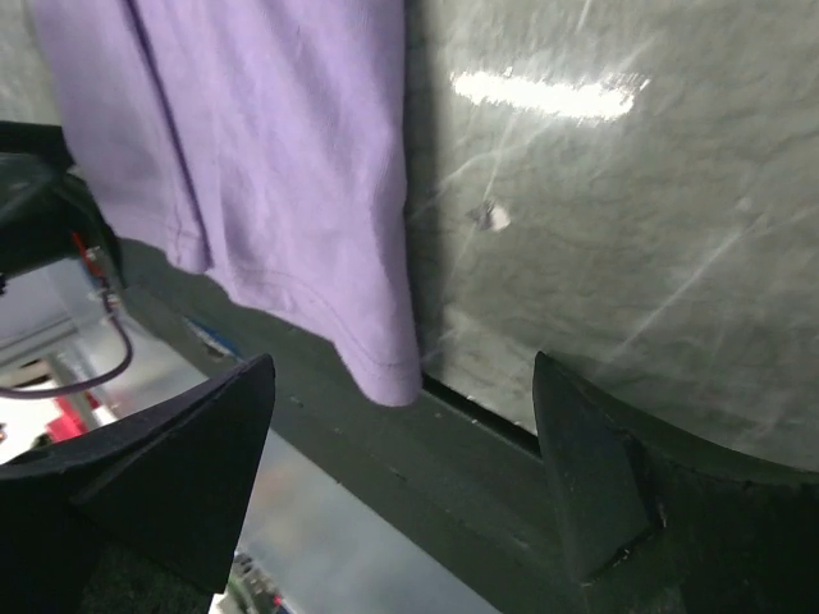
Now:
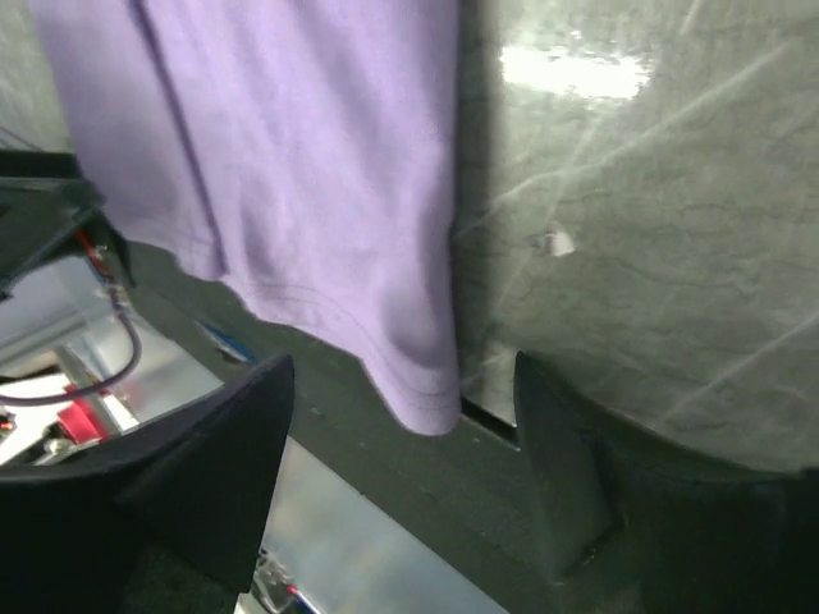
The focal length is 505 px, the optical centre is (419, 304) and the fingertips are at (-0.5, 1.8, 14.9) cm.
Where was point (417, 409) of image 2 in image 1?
[379, 380]
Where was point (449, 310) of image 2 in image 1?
[407, 285]
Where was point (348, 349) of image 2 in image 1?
[322, 334]
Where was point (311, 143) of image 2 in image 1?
[283, 133]
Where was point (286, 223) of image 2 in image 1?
[263, 210]
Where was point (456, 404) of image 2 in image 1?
[416, 379]
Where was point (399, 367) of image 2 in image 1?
[364, 342]
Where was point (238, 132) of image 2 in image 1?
[220, 127]
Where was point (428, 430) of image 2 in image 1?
[389, 401]
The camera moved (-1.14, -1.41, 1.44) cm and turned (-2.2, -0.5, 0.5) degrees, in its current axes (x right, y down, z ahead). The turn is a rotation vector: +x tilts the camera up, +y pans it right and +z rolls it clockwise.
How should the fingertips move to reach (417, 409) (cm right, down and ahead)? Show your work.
In image 1: (379, 380)
Lens distortion: small
Without the rotation = (379, 380) rotated by (2.2, 0.5, -0.5) degrees = (384, 361)
Disparity in y = 361 − 409 = -48 px
Pixels from centre = 361 − 304 = 57 px
Depth = (focal length × move down − pixels from centre × move ahead) / disparity = (505 × (-1.41) − 57 × 1.44) / (-48) = (-712.05 − 82.08) / (-48) = -794.13 / (-48) = 16.5 cm
Right of the camera = (x − centre x) × depth / focal length = (417 − 419) × 16.5 / 505 = -0.1 cm
Down from the camera = (y − centre y) × depth / focal length = (409 − 304) × 16.5 / 505 = 3.4 cm
From the fingertips = (right, down, depth) − fingertips = (-0.1, 3.4, 16.5) − (-0.5, 1.8, 14.9) = (0.4, 1.6, 1.6) cm
Between the fingers? no
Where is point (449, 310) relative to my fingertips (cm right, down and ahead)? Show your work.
In image 1: (407, 285)
Lens distortion: small
Without the rotation = (407, 285) rotated by (2.2, 0.5, -0.5) degrees = (411, 266)
Disparity in y = 266 − 310 = -44 px
Pixels from centre = 266 − 304 = -38 px
Depth = (focal length × move down − pixels from centre × move ahead) / disparity = (505 × (-1.41) − (-38) × 1.44) / (-44) = (-712.05 − (-54.72)) / (-44) = -657.33 / (-44) = 14.9 cm
Right of the camera = (x − centre x) × depth / focal length = (449 − 419) × 14.9 / 505 = 0.9 cm
Down from the camera = (y − centre y) × depth / focal length = (310 − 304) × 14.9 / 505 = 0.2 cm
From the fingertips = (right, down, depth) − fingertips = (0.9, 0.2, 14.9) − (-0.5, 1.8, 14.9) = (1.4, -1.6, 0.0) cm
Between the fingers? maybe
